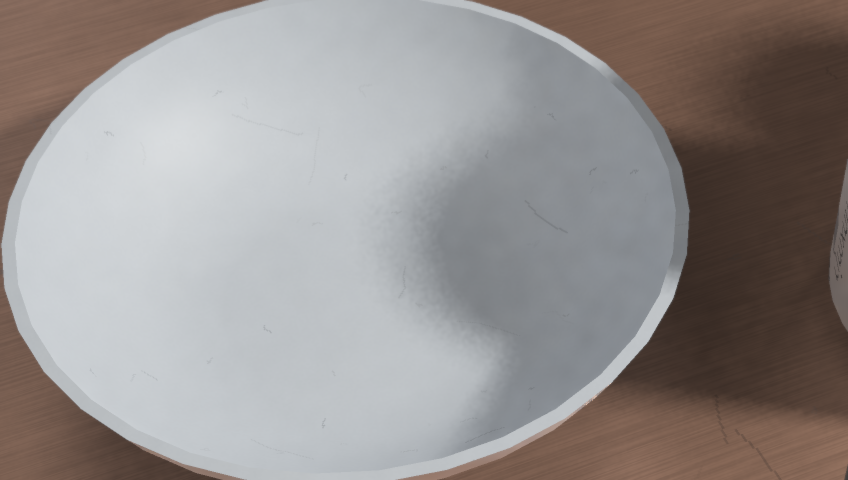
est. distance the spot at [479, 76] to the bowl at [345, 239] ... 5 centimeters
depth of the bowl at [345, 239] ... 45 centimeters
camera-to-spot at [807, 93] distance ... 48 centimeters
